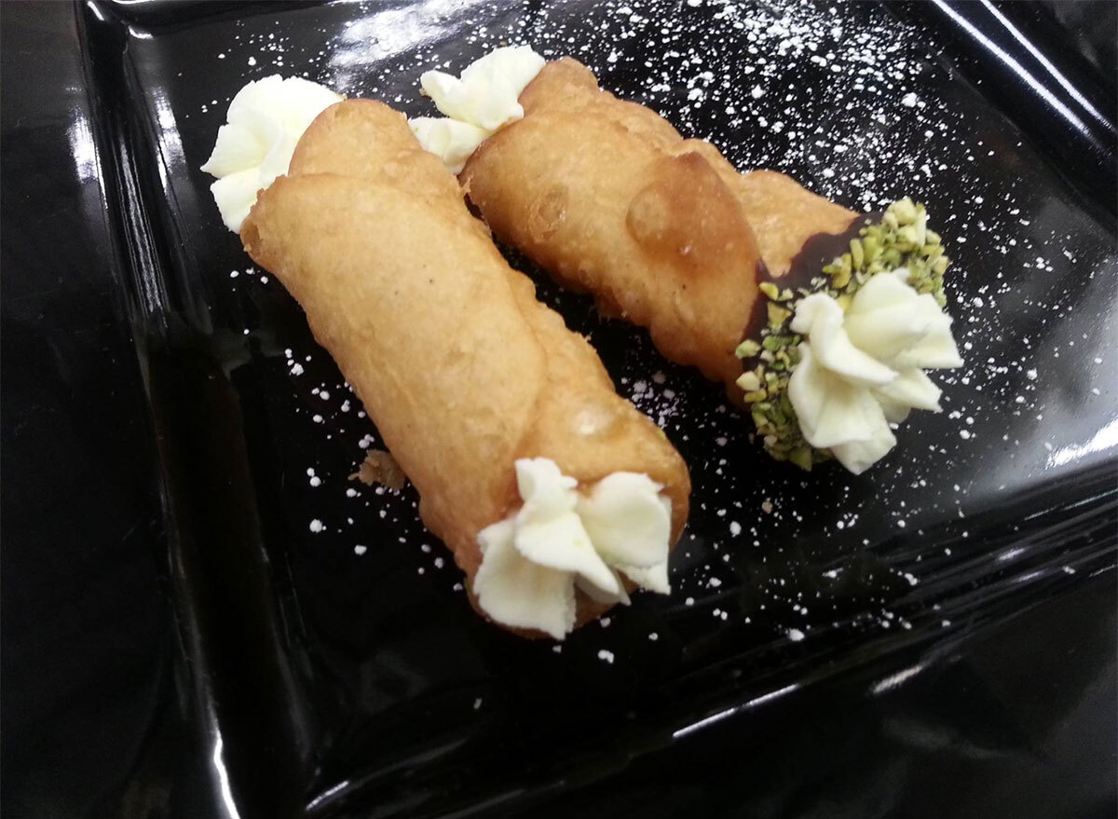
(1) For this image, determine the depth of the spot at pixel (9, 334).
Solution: It's about 27.6 centimetres away.
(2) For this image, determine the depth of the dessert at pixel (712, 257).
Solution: It's about 25.5 centimetres away.
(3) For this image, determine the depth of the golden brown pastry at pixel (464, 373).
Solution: It's about 23.9 centimetres away.
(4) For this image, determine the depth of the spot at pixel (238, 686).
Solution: It's about 24.5 centimetres away.
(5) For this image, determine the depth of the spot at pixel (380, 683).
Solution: It's about 24.5 centimetres away.
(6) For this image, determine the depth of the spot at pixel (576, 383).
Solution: It's about 24.0 centimetres away.
